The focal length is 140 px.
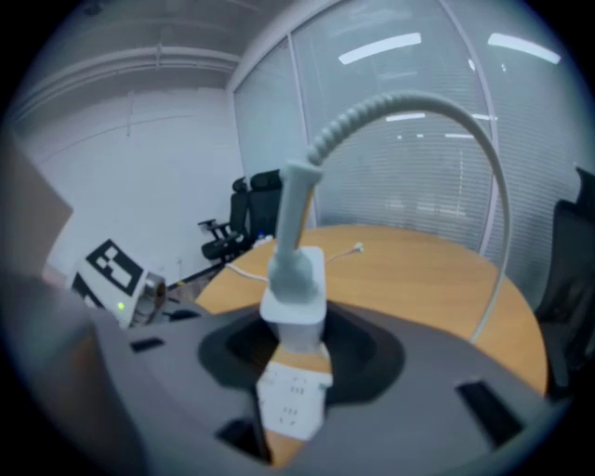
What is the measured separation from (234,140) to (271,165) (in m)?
0.954

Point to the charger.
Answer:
(296, 293)

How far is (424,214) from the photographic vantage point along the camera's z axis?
56.5cm

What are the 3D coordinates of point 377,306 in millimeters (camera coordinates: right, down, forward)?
(169, 156, 263)

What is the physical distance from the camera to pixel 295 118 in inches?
34.86

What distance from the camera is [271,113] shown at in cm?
101.3

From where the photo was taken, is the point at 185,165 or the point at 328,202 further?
the point at 185,165

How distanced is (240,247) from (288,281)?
63.22 inches

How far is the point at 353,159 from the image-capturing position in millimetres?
732

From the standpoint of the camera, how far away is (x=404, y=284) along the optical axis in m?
0.307

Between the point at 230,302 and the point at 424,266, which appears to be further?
the point at 424,266

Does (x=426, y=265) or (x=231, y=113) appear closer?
(x=426, y=265)

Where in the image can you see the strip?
(293, 406)

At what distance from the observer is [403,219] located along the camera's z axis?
65.5 cm

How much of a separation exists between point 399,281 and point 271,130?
142.1 cm

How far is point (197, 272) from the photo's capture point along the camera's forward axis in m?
1.644

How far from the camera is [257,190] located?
1274 mm

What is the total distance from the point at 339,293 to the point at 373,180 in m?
0.662

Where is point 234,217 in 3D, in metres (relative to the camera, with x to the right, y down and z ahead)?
(-0.806, -0.219, 1.629)
